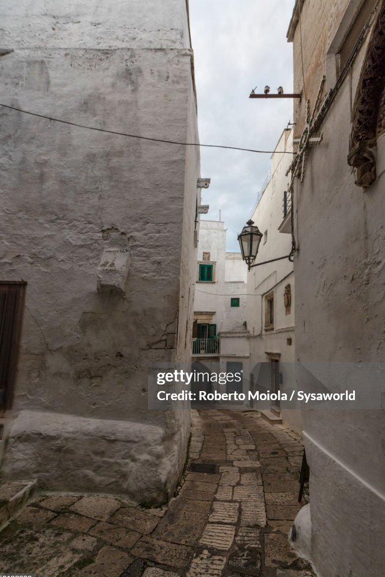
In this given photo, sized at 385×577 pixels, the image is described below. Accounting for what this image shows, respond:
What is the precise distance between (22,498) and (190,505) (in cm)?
180

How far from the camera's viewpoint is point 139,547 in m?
3.15

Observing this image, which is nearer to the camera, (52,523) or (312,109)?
(52,523)

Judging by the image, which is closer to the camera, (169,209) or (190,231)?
(169,209)

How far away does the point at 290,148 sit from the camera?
34.6 feet

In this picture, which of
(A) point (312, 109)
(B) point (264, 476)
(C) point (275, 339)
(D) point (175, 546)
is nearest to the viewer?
(D) point (175, 546)

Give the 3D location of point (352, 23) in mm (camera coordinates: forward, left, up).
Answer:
(3331, -1535, 2534)

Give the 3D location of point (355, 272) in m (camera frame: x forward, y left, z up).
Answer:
(2.68, -1.24, 0.12)

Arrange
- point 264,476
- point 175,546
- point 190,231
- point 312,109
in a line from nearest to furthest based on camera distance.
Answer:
point 175,546 → point 312,109 → point 264,476 → point 190,231

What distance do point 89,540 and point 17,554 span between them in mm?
586

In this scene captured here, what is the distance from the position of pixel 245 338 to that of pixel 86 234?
40.7 feet

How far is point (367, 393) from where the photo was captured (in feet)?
7.97

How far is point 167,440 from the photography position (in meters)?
4.18

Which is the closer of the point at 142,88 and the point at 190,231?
the point at 142,88

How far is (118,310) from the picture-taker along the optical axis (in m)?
4.43

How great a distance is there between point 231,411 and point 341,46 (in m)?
11.3

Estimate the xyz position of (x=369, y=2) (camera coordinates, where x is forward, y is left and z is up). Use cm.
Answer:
(305, -155, 251)

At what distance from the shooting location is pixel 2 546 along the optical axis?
3011 mm

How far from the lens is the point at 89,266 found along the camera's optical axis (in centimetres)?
453

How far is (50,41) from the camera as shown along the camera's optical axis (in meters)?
5.28

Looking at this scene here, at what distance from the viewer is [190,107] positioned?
5349mm

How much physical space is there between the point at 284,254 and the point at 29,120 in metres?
7.24

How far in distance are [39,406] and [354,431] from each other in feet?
11.5
